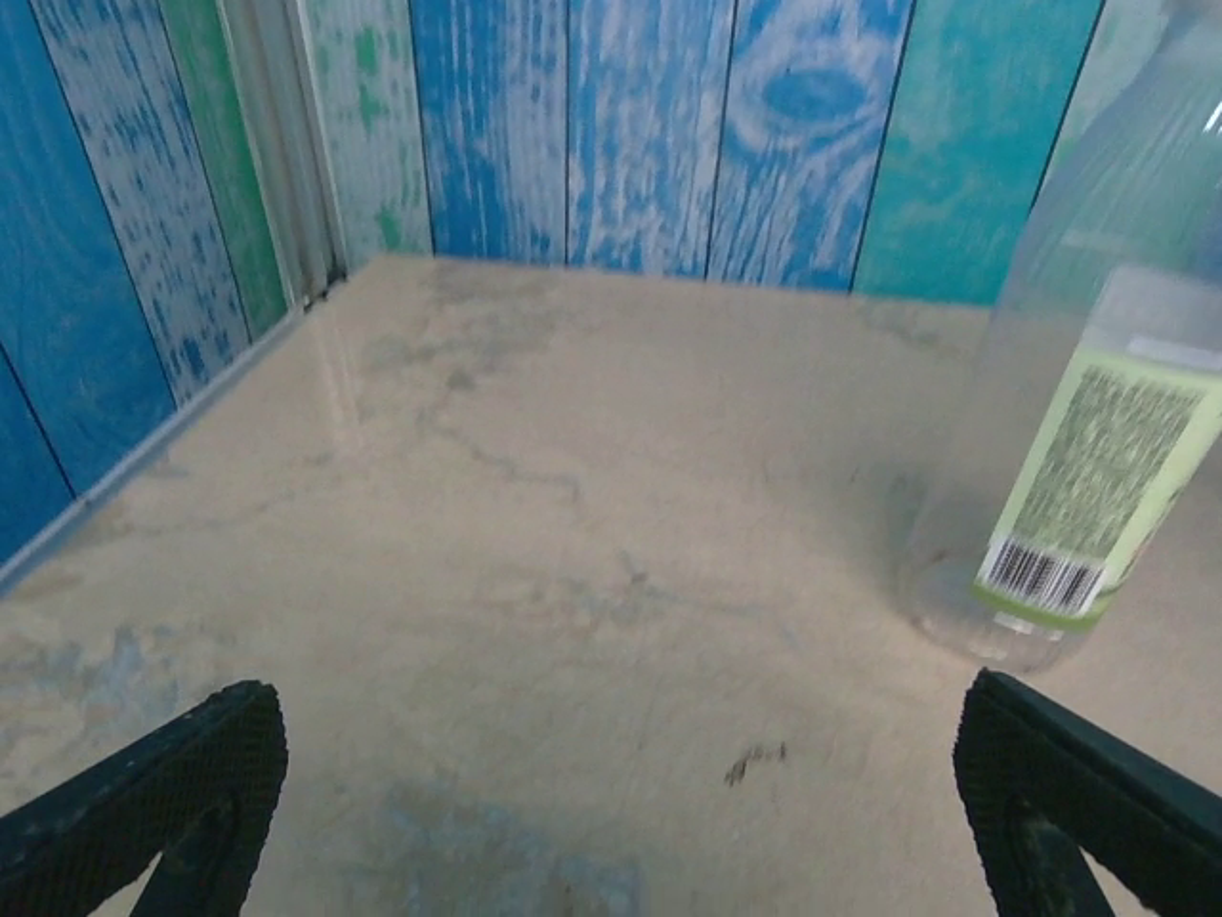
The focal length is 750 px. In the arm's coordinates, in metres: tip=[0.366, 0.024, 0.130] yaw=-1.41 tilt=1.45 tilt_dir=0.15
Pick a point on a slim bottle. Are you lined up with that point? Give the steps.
Slim bottle: pixel (1093, 411)
Going straight down, the gripper lands: below the picture
Offset right in the picture ≈ 0.116 m
Offset up in the picture ≈ 0.097 m
Picture right, in the arm's axes = (cos(yaw), sin(yaw)) = (cos(-1.41), sin(-1.41)) = (0.160, -0.987)
Picture up, in the arm's axes = (-sin(yaw), cos(yaw)) = (0.987, 0.160)
Move = offset right × picture right + offset up × picture up = 0.116 × (0.160, -0.987) + 0.097 × (0.987, 0.160) = (0.114, -0.099) m
New position = tip + move = (0.366, 0.024) + (0.114, -0.099) = (0.480, -0.075) m
Distance to move = √(0.114² + (-0.099)²) = 0.151 m
Lined up (within 0.02 m)? 0.151 ≥ 0.02, so no
